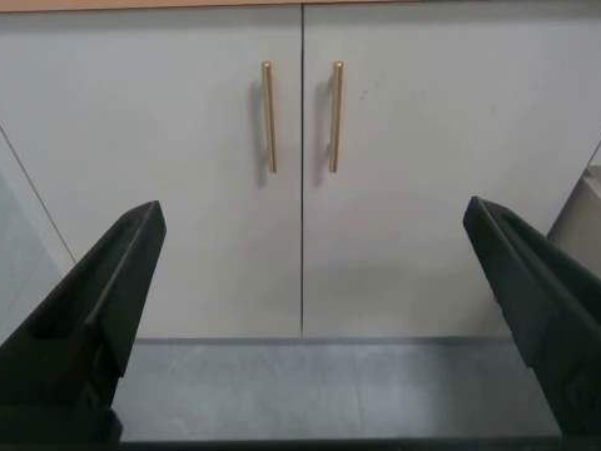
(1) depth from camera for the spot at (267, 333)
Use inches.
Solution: 33.4 inches
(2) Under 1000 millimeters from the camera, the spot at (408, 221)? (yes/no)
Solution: yes
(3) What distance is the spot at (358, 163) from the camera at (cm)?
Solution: 56.0 centimeters
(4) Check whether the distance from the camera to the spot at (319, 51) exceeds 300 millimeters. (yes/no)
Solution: yes
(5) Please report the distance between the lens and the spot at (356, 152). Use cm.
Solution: 54.7 centimeters
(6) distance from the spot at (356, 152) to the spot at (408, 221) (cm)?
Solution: 15.8 centimeters
